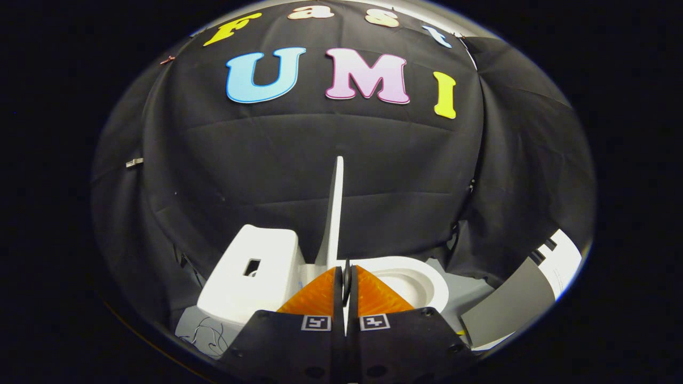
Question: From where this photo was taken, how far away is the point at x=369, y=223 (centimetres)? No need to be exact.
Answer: Somewhere near 86 cm.

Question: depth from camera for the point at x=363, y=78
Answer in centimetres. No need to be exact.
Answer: It's about 55 cm away.

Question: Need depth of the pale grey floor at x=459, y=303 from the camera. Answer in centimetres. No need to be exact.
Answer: Estimated at 76 cm.

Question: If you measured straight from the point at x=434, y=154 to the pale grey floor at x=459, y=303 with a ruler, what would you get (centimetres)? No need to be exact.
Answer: Around 110 cm, point to point.

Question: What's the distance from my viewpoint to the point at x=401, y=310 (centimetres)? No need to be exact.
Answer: It's 8 cm away.

